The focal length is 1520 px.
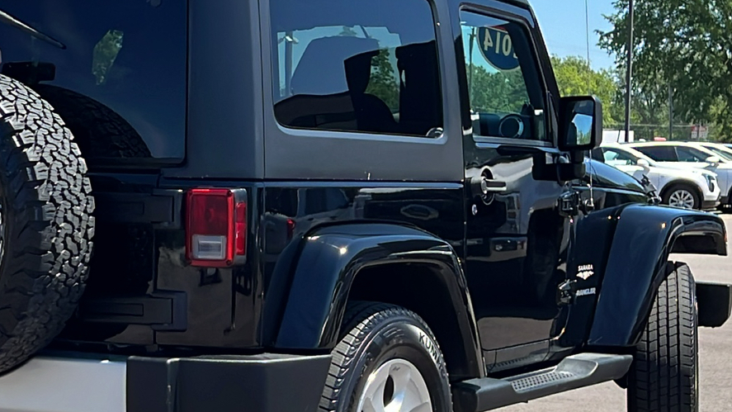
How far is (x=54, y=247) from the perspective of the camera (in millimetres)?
4108

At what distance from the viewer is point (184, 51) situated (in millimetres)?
4463

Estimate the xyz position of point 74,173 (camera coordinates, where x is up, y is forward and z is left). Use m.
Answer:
(0.09, 4.21, 0.82)

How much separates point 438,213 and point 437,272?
0.30 metres

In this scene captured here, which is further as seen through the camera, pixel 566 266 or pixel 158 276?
pixel 566 266

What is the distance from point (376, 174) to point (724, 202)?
31.7 meters

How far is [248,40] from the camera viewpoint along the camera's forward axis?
4.45 meters

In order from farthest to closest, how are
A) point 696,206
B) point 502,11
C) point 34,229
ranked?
point 696,206, point 502,11, point 34,229

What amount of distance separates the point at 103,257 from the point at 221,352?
45cm

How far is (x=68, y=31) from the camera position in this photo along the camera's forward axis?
4.61m

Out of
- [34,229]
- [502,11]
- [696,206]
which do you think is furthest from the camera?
[696,206]

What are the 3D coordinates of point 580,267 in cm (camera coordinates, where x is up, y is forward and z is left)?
(-26, 645, -90)

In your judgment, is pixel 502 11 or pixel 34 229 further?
pixel 502 11

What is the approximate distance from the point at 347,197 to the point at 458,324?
2.46 ft

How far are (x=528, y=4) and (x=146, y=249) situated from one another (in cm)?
263

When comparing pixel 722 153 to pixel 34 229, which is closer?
pixel 34 229

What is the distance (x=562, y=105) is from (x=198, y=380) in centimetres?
269

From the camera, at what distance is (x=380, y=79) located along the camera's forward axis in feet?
16.8

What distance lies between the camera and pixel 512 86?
6.11 meters

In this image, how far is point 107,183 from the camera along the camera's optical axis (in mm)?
4422

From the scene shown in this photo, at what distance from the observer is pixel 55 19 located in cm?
464

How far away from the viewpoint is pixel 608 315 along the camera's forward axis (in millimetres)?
6418

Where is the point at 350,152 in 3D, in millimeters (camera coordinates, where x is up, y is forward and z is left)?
(169, 4791, 50)
